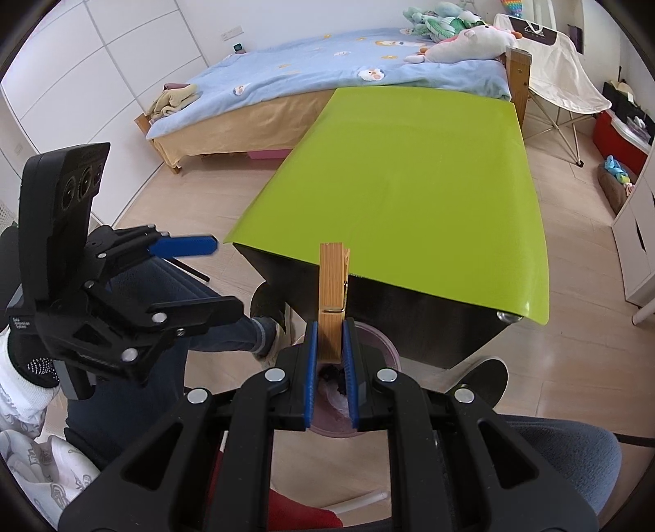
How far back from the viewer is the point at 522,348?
0.486 meters

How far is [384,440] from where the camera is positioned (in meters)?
0.476

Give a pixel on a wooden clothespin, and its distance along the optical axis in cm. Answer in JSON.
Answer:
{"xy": [333, 287], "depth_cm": 12.3}

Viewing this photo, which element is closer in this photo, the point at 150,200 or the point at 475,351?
the point at 475,351

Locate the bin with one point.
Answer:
(387, 346)

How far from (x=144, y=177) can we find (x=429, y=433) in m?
2.365

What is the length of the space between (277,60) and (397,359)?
1.612m

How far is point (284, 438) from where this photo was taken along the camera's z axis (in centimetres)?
52.9

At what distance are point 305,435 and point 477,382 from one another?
1.405 feet

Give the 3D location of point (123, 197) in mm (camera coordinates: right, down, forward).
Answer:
(-1661, -552, 1489)

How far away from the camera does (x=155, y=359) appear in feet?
0.305

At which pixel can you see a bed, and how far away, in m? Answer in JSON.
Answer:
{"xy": [328, 82], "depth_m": 0.630}

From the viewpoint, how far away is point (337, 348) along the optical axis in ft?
0.387

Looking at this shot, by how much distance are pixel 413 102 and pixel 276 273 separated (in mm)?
494

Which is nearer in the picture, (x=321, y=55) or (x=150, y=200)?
(x=321, y=55)

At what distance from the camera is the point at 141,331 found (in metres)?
0.098

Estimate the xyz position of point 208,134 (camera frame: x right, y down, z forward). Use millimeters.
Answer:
(-587, -647, 1027)

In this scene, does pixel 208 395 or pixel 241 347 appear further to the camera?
pixel 241 347

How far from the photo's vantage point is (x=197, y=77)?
4.076 feet

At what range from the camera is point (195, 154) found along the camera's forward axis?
1.210 metres
